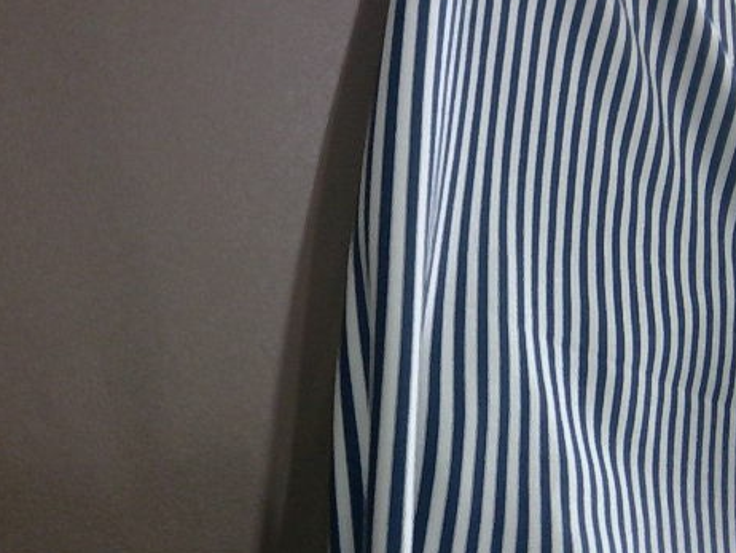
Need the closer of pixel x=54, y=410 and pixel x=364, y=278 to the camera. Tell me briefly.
That would be pixel x=54, y=410.
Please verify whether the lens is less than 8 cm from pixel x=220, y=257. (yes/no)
No
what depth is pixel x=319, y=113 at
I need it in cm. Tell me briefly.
Depth: 19 cm.
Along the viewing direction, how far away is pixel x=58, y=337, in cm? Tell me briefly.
Roughly 15 cm.
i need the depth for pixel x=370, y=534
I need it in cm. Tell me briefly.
15 cm from the camera.
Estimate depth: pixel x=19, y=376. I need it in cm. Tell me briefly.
Its depth is about 14 cm.
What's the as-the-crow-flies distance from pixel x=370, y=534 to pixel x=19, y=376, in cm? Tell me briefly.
Estimated: 8 cm.
